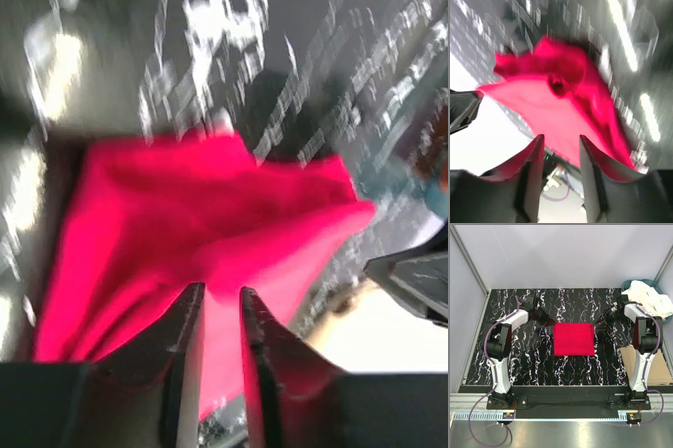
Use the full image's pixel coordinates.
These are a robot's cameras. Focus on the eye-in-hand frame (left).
Q: The red cloth at (193, 205) within 11cm of the fingers' ends?
A: Yes
